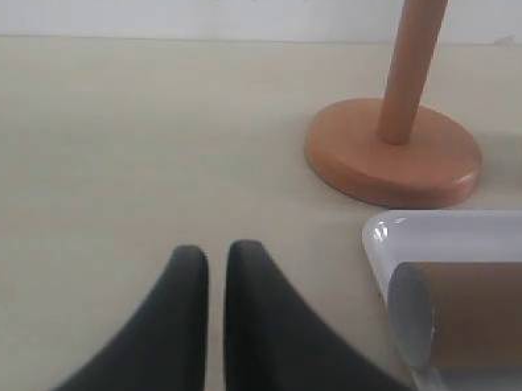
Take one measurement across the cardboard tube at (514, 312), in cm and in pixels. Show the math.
True size: about 4.8 cm
Edges: (514, 263), (515, 366)
Size in pixels = sqrt((515 - 514)^2 + (366 - 263)^2) = 103 px
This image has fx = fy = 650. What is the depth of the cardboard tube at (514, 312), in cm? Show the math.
Depth = focal length * true size / size in pixels = 650 * 4.8 / 103 = 30.3 cm
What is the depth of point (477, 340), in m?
0.297
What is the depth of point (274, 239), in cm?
41.5
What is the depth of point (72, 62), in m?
0.627
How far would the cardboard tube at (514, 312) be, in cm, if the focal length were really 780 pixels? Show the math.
Depth = focal length * true size / size in pixels = 780 * 4.8 / 103 = 36.3 cm
